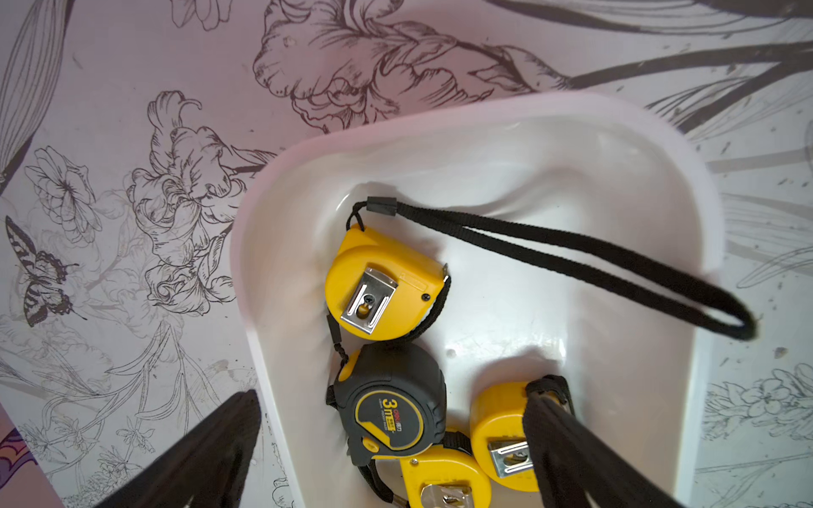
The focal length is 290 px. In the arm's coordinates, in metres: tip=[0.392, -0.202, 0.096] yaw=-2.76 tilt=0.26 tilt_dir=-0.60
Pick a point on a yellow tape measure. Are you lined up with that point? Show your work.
Yellow tape measure: at (383, 286)
Where the gripper would land: (413, 324)
Error right in the picture ~ -0.015 m
Error up in the picture ~ 0.020 m
Picture right, in the arm's axes = (cos(yaw), sin(yaw)) = (cos(-2.76), sin(-2.76)) = (-0.928, -0.372)
Picture up, in the arm's axes = (-sin(yaw), cos(yaw)) = (0.372, -0.928)
Move = error right * picture right + error up * picture up = -0.015 * (-0.928, -0.372) + 0.020 * (0.372, -0.928) = (0.021, -0.013) m
Target = tip + move = (0.392, -0.202) + (0.021, -0.013) = (0.413, -0.215) m
Distance to move = sqrt(0.021**2 + (-0.013)**2) = 0.025 m
Lined up (within 0.02 m)? 0.025 >= 0.02, so no
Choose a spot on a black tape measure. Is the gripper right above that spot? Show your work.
Black tape measure: at (391, 409)
Where the gripper would land: (413, 324)
Error right in the picture ~ -0.010 m
Error up in the picture ~ -0.044 m
Picture right, in the arm's axes = (cos(yaw), sin(yaw)) = (cos(-2.76), sin(-2.76)) = (-0.928, -0.372)
Picture up, in the arm's axes = (-sin(yaw), cos(yaw)) = (0.372, -0.928)
Move = error right * picture right + error up * picture up = -0.010 * (-0.928, -0.372) + (-0.044) * (0.372, -0.928) = (-0.007, 0.045) m
Target = tip + move = (0.392, -0.202) + (-0.007, 0.045) = (0.385, -0.157) m
Distance to move = sqrt((-0.007)**2 + 0.045**2) = 0.046 m
Lined up (within 0.02 m)? 0.046 >= 0.02, so no
